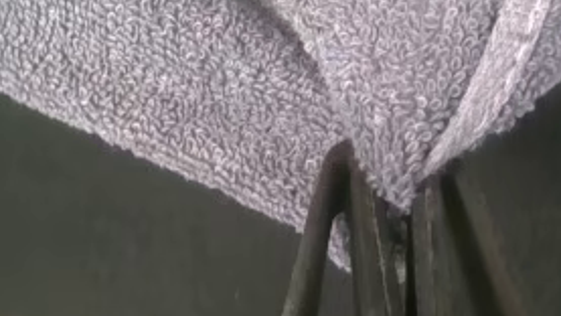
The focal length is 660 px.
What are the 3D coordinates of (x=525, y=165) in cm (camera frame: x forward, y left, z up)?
(24.0, -9.2, -0.3)

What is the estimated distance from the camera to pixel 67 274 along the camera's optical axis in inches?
12.66

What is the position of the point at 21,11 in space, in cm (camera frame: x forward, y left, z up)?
(17.2, 6.5, 3.7)

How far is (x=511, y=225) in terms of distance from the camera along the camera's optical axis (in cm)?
25.0

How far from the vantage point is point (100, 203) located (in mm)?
301

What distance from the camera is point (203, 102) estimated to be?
6.39 inches

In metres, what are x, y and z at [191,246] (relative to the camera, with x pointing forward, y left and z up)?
(0.295, 0.039, -0.039)

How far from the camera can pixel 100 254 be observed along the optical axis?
1.023 feet

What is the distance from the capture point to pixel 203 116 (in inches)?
6.42

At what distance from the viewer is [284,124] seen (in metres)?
0.157

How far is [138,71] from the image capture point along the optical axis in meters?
0.166

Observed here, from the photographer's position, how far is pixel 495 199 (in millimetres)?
248

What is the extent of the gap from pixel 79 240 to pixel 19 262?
0.128ft
